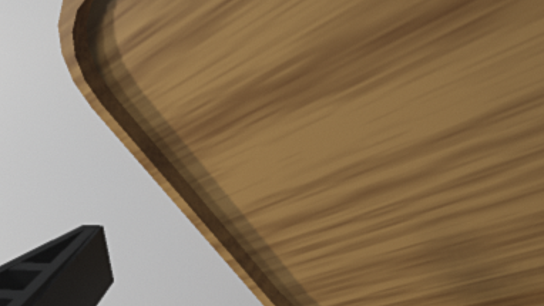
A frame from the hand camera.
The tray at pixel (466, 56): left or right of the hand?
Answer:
right
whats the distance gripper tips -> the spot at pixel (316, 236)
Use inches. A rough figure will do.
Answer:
5 in
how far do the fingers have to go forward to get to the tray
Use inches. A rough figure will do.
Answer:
3 in
